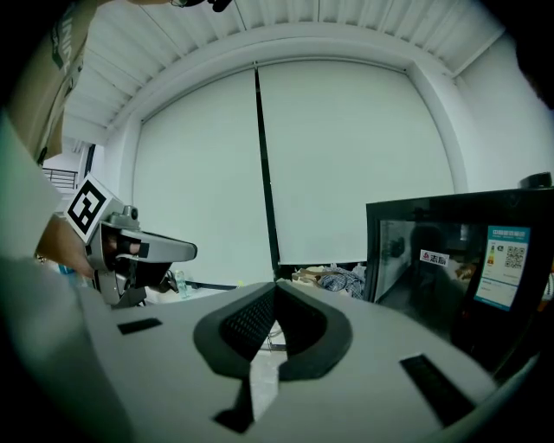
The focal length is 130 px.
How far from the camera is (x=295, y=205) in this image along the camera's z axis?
0.923m

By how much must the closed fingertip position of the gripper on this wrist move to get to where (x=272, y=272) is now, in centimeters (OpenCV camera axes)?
(-3.7, 34.8, 81.1)

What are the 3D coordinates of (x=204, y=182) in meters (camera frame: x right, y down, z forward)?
(-0.594, -0.294, 0.956)

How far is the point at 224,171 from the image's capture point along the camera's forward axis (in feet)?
3.039

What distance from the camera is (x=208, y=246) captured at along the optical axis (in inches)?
38.61

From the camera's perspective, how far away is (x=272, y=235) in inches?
37.77

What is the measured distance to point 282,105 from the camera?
873mm

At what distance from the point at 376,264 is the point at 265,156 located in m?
0.938

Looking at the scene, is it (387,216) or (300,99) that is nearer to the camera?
(387,216)

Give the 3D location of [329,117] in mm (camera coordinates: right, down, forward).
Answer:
(395, -784, 825)

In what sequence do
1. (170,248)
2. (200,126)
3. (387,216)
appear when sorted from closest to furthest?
(170,248) < (387,216) < (200,126)

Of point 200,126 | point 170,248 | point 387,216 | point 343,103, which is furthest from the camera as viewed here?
point 200,126

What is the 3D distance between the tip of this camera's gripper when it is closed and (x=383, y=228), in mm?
307

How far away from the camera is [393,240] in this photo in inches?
9.45

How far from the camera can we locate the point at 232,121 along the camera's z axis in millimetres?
899

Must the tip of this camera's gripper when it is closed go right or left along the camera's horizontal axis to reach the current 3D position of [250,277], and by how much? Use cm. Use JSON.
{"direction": "left", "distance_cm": 20.5}

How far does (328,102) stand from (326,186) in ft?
2.368

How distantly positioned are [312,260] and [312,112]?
1.150 meters

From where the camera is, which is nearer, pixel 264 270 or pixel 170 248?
pixel 170 248

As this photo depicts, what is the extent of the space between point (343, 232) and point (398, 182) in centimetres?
58.5

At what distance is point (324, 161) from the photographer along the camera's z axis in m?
0.861

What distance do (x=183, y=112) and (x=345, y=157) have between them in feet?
5.449

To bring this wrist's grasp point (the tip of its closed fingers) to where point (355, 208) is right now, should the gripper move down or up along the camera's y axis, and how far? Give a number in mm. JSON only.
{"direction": "up", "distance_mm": 120}

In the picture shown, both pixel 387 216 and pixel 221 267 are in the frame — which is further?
pixel 221 267

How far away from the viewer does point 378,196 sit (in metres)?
0.800

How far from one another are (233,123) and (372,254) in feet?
4.026

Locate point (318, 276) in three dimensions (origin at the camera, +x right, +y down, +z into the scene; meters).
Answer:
(0.265, 0.379, 0.792)
